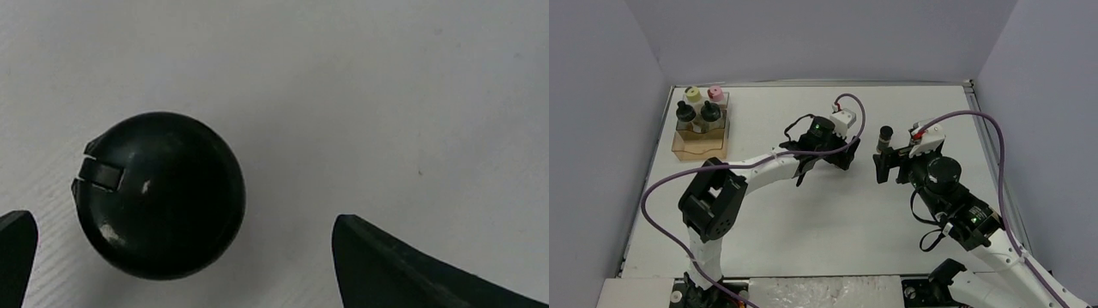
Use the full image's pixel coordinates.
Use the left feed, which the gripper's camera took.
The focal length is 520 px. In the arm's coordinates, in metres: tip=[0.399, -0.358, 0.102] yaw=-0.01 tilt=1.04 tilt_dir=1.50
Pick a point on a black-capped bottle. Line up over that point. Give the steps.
Black-capped bottle: pixel (158, 193)
Spot straight below the gripper: (183, 225)
Error right in the picture ≈ -0.008 m
Error up in the picture ≈ 0.006 m
Picture right, in the arm's axes = (cos(yaw), sin(yaw)) = (cos(-0.01), sin(-0.01)) = (1.000, -0.010)
Picture up, in the arm's axes = (-sin(yaw), cos(yaw)) = (0.010, 1.000)
Move = error right · picture right + error up · picture up = -0.008 · (1.000, -0.010) + 0.006 · (0.010, 1.000) = (-0.008, 0.006) m
New position = tip + move = (0.399, -0.358) + (-0.008, 0.006) = (0.391, -0.352) m
Length of the move = √((-0.008)² + 0.006²) = 0.010 m
Lined up to begin with (within 0.02 m)? 0.010 < 0.02, so yes
